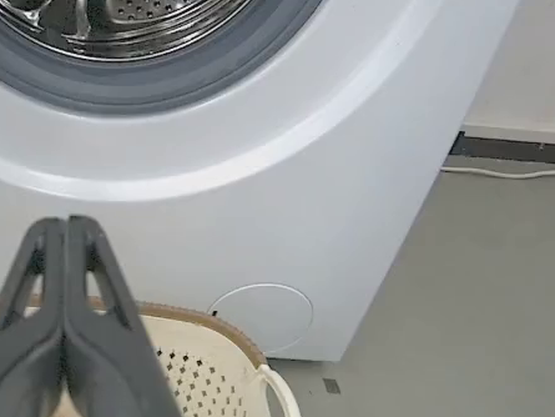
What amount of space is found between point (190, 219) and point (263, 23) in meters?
0.187

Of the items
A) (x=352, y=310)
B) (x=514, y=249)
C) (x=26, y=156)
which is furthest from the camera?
(x=514, y=249)

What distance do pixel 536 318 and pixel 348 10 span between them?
618 mm

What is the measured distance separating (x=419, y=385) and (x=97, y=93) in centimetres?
53.3

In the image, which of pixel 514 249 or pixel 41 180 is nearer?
pixel 41 180

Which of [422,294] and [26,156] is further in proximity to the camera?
[422,294]

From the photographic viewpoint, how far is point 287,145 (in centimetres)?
55.9

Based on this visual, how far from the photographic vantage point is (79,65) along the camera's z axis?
50.5 cm

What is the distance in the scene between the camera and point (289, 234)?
24.20 inches

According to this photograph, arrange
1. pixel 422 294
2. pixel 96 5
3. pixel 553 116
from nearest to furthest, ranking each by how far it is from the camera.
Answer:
1. pixel 96 5
2. pixel 422 294
3. pixel 553 116

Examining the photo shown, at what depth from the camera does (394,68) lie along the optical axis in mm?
530

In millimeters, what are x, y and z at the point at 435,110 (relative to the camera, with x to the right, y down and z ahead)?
(124, -81, 564)

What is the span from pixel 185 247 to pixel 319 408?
0.265 metres

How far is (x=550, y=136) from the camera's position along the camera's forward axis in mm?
1329

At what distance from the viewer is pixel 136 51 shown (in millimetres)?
522

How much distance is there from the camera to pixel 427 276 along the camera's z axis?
38.75 inches

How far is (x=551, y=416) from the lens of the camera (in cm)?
83.0

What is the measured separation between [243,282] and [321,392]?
0.194 meters

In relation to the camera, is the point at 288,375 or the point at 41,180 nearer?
the point at 41,180

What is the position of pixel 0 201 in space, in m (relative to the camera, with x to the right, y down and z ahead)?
(-0.248, -0.005, 0.519)

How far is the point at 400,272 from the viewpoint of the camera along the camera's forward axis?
976 mm

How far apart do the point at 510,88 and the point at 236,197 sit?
32.74 inches

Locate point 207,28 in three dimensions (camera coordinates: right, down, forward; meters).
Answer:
(-0.058, -0.152, 0.522)
